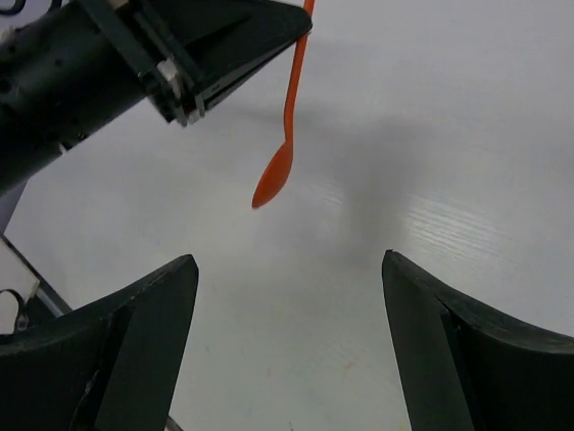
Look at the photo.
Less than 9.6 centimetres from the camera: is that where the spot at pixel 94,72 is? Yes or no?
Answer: no
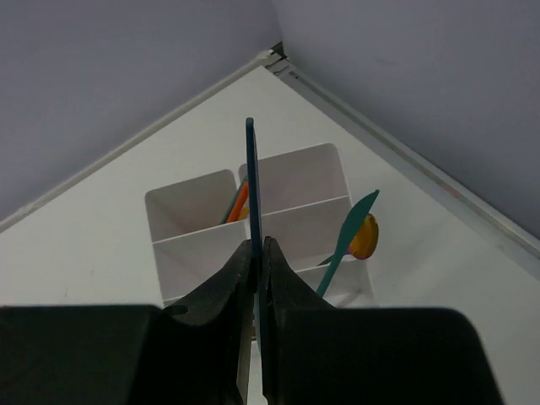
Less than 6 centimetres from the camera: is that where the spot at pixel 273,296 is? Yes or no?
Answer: no
